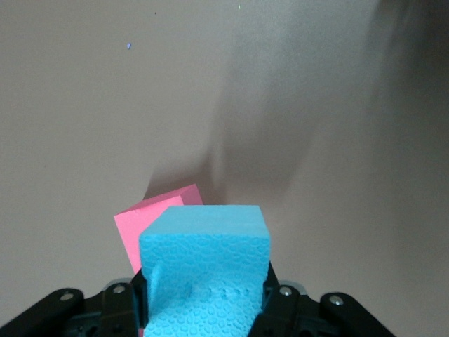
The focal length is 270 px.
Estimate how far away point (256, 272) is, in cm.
12.0
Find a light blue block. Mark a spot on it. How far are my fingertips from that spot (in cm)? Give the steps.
Where the fingertips would meet: at (209, 274), depth ≈ 16.4 cm
Light blue block: at (205, 254), depth ≈ 11.8 cm
Ahead = object depth - fingertip depth = 11.8 - 16.4 = -4.6 cm
Right of the fingertips ≈ 0.1 cm
Down from the fingertips ≈ -2.6 cm
Distance = √(ahead² + right² + down²) = √((-4.6)² + 0.1² + (-2.6)²) = 5.3 cm
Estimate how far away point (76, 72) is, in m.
0.274
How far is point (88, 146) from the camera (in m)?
0.281
